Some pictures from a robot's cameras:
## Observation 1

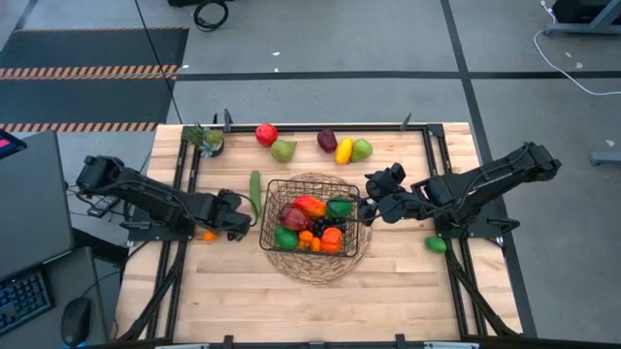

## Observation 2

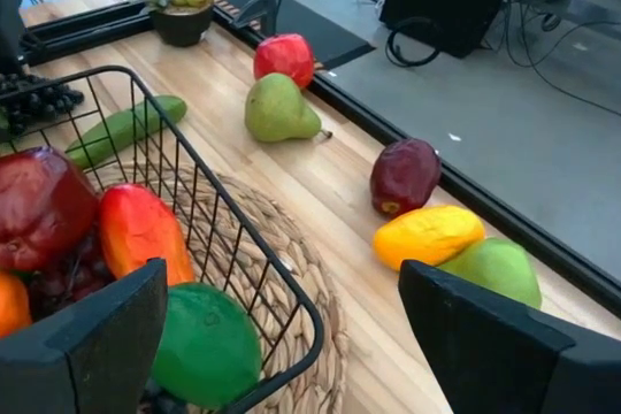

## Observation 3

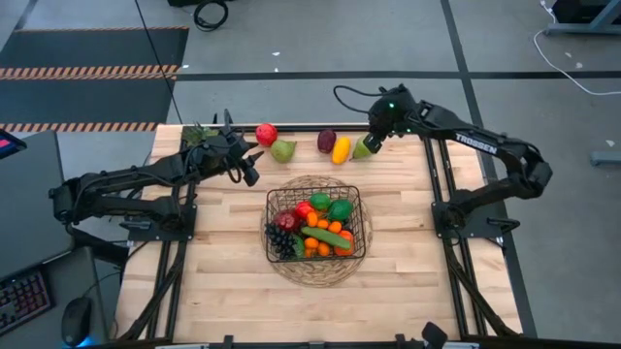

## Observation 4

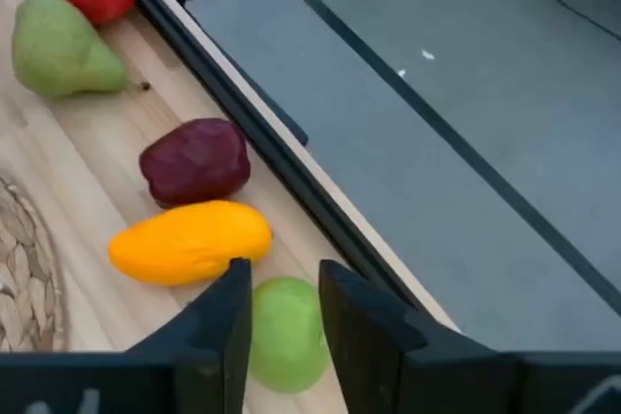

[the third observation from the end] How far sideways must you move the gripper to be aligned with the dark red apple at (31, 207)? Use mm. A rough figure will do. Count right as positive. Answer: -152
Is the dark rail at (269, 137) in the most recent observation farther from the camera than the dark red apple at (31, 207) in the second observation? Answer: yep
